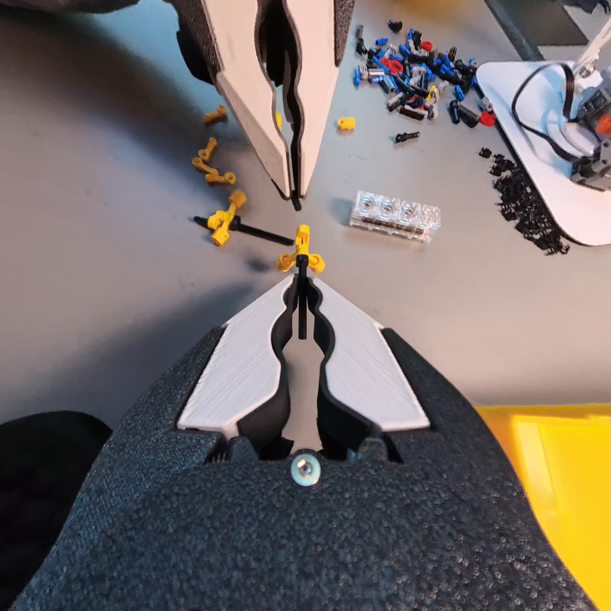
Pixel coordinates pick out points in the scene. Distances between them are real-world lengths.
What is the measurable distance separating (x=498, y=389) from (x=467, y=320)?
5.1 cm

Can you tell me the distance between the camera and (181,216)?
192 mm

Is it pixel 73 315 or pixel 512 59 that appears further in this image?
pixel 512 59

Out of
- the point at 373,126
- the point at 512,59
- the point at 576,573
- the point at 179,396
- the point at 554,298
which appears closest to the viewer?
the point at 179,396

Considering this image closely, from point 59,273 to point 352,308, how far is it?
0.637ft

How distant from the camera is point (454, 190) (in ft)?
0.75

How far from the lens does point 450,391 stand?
72 millimetres

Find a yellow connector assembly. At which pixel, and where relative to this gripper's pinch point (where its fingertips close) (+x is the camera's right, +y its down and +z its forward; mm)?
[301, 249], offset (-2, -18, -4)

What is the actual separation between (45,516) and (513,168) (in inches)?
15.96

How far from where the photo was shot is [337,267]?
19.3cm

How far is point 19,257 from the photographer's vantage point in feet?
0.56

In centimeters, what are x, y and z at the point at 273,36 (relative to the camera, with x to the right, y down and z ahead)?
(-1.8, -15.2, 14.5)

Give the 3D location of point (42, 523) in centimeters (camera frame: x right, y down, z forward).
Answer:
(-12.0, 9.9, 11.6)

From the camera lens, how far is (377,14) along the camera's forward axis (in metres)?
0.29

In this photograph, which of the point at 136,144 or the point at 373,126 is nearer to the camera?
the point at 136,144

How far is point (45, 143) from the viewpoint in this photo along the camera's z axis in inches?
7.80

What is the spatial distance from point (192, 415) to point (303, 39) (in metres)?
0.17

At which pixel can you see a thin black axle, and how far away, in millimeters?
[301,304], 141 millimeters

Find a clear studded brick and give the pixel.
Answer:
[395,216]

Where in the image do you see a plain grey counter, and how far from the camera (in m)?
(430, 314), 0.189 m

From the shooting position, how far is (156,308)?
170mm
